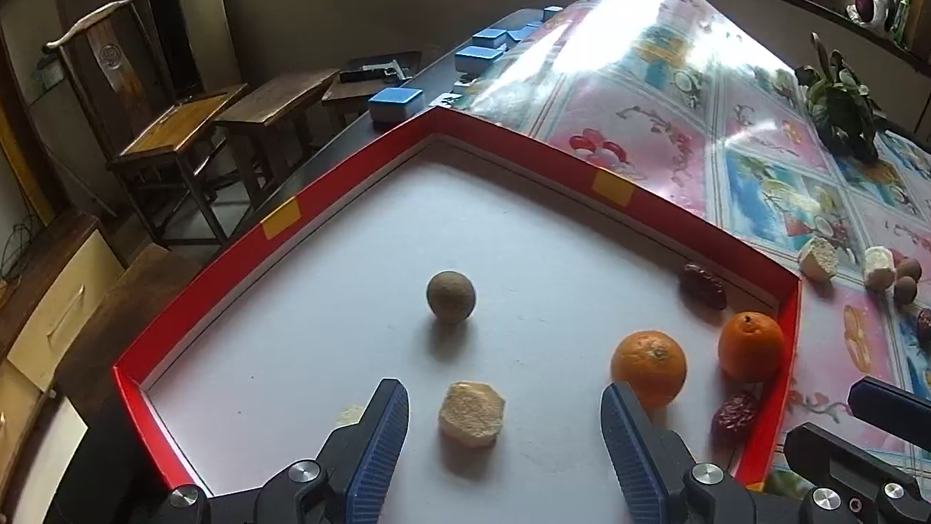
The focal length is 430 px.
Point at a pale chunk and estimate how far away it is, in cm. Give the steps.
Position in the image: (470, 413)
Endpoints: (442, 402), (503, 427)
Size in pixels = √((503 - 442)² + (427 - 402)²) = 66 px
Actual size ≈ 2.5 cm
Depth = focal length × actual size / size in pixels = 430 × 2.5 / 66 = 16.3 cm
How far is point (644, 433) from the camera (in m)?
0.091
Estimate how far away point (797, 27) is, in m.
0.867
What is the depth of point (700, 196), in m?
0.293
